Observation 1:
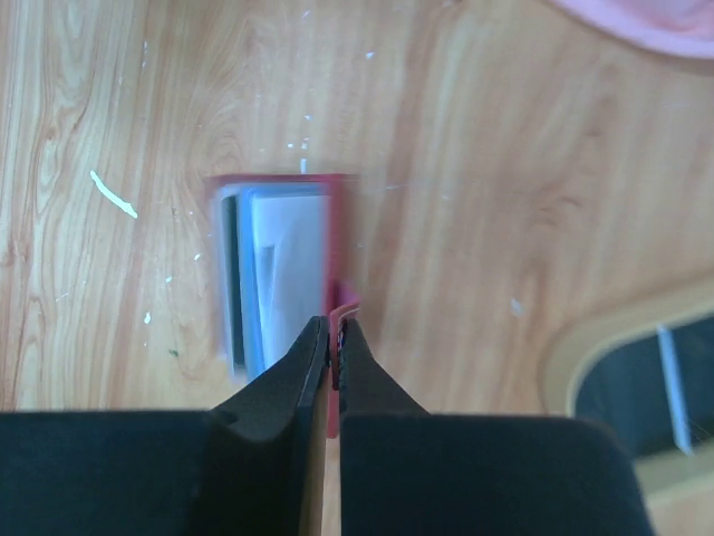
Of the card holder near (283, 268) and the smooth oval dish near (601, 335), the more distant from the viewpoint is the smooth oval dish.
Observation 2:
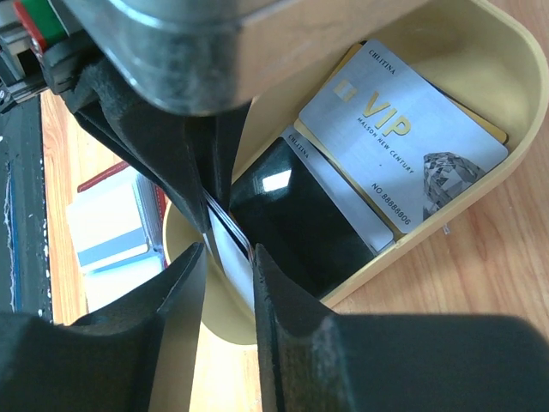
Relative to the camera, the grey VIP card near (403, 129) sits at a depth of 18 cm.
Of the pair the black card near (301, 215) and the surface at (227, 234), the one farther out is the black card near (301, 215).
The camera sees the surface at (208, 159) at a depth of 14 cm.
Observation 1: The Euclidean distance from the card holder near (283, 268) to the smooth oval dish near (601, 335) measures 19 cm.
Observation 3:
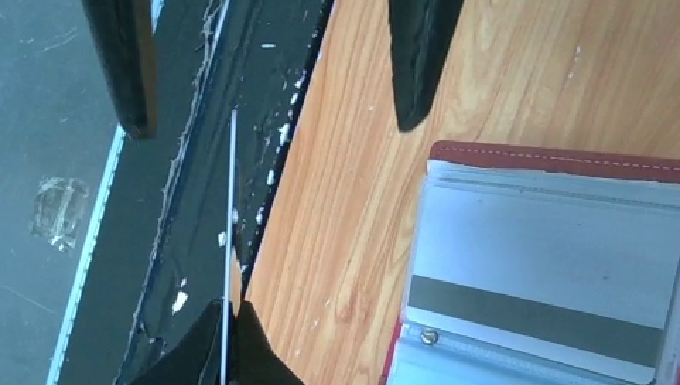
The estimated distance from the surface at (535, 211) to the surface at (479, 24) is 9 cm.
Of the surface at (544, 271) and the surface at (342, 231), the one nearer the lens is the surface at (544, 271).
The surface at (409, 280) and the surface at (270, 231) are 9 cm apart.
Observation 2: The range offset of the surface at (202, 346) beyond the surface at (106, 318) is 18 cm.
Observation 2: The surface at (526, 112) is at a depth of 16 cm.
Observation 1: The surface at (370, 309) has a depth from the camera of 29 cm.
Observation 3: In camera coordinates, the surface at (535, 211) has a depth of 23 cm.
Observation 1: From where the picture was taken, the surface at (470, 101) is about 27 cm away.
